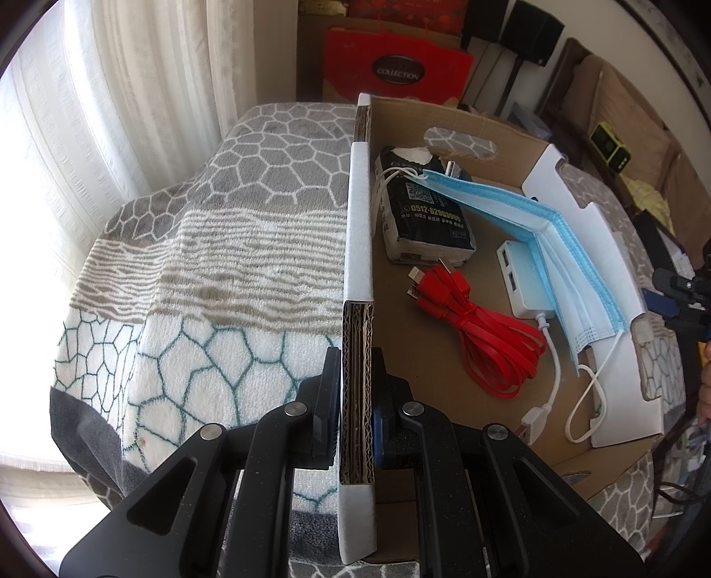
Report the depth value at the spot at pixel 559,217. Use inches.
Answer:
5.2
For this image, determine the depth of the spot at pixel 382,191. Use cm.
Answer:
16.1
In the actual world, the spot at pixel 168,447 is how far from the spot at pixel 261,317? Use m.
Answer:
0.094
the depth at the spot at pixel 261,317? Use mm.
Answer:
147
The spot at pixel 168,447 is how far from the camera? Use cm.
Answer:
10.3
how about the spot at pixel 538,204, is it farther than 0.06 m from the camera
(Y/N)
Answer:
Y
